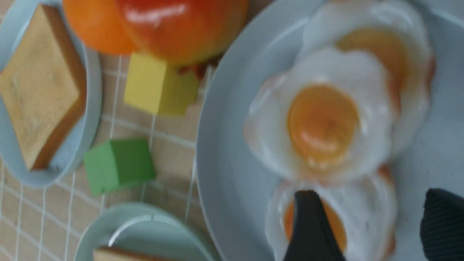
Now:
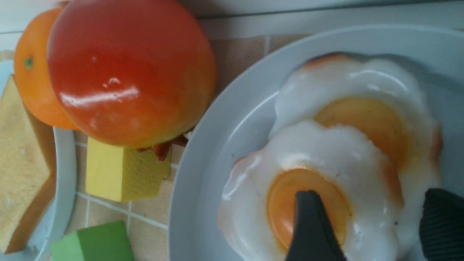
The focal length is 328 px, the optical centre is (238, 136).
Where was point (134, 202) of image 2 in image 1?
[158, 121]
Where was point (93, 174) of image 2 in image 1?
[131, 90]
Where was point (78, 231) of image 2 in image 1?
[110, 141]
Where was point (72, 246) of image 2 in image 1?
[106, 153]
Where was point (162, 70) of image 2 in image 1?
out of view
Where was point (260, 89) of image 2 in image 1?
[290, 20]
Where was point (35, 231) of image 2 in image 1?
[57, 151]
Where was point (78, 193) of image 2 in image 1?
[103, 116]
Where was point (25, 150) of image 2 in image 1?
[53, 75]
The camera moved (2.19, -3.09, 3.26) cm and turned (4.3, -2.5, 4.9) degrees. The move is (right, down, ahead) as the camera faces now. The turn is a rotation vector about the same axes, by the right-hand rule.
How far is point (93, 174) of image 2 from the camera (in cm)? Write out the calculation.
Same point in image 1: (131, 90)
Lens distortion: small
Corrected for the turn = (131, 90) rotated by (-4.3, 2.5, -4.9) degrees = (145, 124)
Parallax in x = 145 − 93 = 52 px
Pixels from centre = 145 − 238 = -93 px
Depth = (focal length × move right − pixels from centre × move ahead) ÷ parallax = (328 × 2.19 − (-93) × 3.26) ÷ 52 = (718.32 − (-303.18)) ÷ 52 = 1021.5 ÷ 52 = 19.6 cm
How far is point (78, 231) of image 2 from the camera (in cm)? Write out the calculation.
Same point in image 1: (110, 141)
Lens distortion: small
Corrected for the turn = (110, 141) rotated by (-4.3, 2.5, -4.9) degrees = (128, 176)
Parallax in y = 176 − 231 = -55 px
Pixels from centre = 176 − 136 = 40 px
Depth = (focal length × move down − pixels from centre × move ahead) ÷ parallax = (328 × (-3.09) − 40 × 3.26) ÷ (-55) = (-1013.52 − 130.4) ÷ (-55) = -1143.92 ÷ (-55) = 20.8 cm
